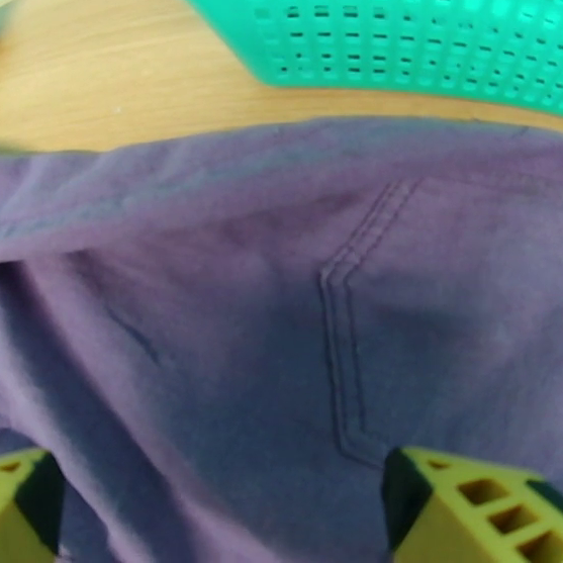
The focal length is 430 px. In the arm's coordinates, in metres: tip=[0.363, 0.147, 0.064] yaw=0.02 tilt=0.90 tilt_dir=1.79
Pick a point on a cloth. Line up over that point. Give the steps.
Cloth: at (214, 318)
Going straight down, the gripper lands at: (265, 464)
Offset right in the image: about -0.016 m
Offset up in the image: about 0.052 m
Image right, in the arm's axes = (cos(yaw), sin(yaw)) = (cos(0.02), sin(0.02)) = (1.000, 0.020)
Image up, in the arm's axes = (-sin(yaw), cos(yaw)) = (-0.020, 1.000)
Move = offset right * image right + offset up * image up = -0.016 * (1.000, 0.020) + 0.052 * (-0.020, 1.000) = (-0.017, 0.052) m
New position = tip + move = (0.363, 0.147) + (-0.017, 0.052) = (0.346, 0.199) m
Distance to move = sqrt((-0.017)^2 + 0.052^2) = 0.055 m
Lined up already (within 0.02 m)? 0.055 >= 0.02, so no
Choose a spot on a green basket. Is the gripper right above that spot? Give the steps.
Green basket: at (500, 26)
Going straight down, the gripper lands at: (265, 464)
Offset right in the image: about 0.102 m
Offset up in the image: about 0.126 m
Image right, in the arm's axes = (cos(yaw), sin(yaw)) = (cos(0.02), sin(0.02)) = (1.000, 0.020)
Image up, in the arm's axes = (-sin(yaw), cos(yaw)) = (-0.020, 1.000)
Move = offset right * image right + offset up * image up = 0.102 * (1.000, 0.020) + 0.126 * (-0.020, 1.000) = (0.099, 0.128) m
New position = tip + move = (0.363, 0.147) + (0.099, 0.128) = (0.462, 0.275) m
Distance to move = sqrt(0.099^2 + 0.128^2) = 0.162 m
Lined up (within 0.02 m)? 0.162 >= 0.02, so no
